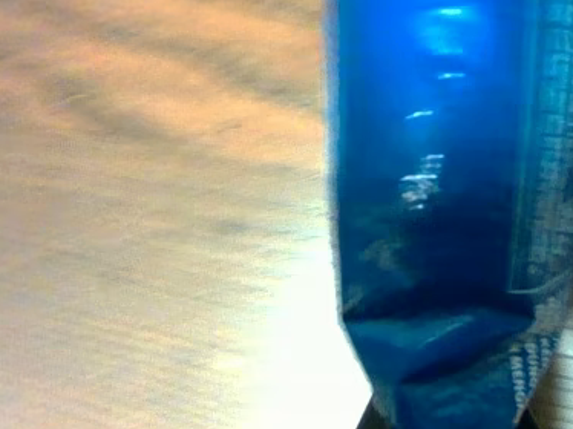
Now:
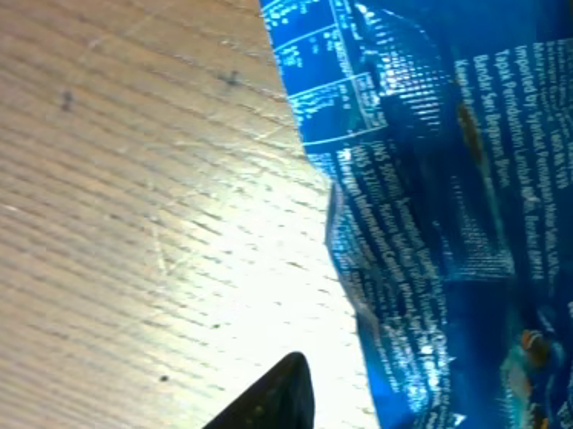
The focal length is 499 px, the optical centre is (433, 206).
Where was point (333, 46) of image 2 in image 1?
moved
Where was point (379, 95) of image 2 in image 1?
moved
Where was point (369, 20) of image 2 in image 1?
moved
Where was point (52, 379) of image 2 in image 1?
out of view
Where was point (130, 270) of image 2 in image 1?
[194, 411]
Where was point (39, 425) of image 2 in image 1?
out of view
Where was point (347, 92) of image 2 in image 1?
moved
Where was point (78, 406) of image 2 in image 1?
out of view
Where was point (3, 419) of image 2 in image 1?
out of view
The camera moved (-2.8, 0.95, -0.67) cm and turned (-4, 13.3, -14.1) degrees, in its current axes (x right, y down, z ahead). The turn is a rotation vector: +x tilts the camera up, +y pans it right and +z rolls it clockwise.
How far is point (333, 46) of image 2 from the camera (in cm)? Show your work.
Same point in image 1: it moved, so can't triangulate
Depth by eye: about 8.0 cm
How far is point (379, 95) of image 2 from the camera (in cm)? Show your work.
Same point in image 1: it moved, so can't triangulate
Depth by eye: about 8.0 cm
